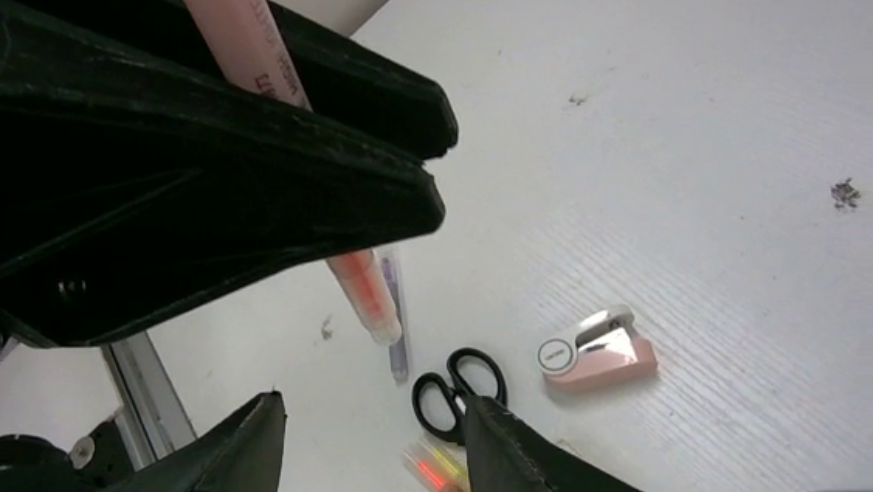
[request] How far do the arm's fingertips sit from the pink eraser seen at x=597, y=360?
A. 251mm
B. 116mm
[reply] A
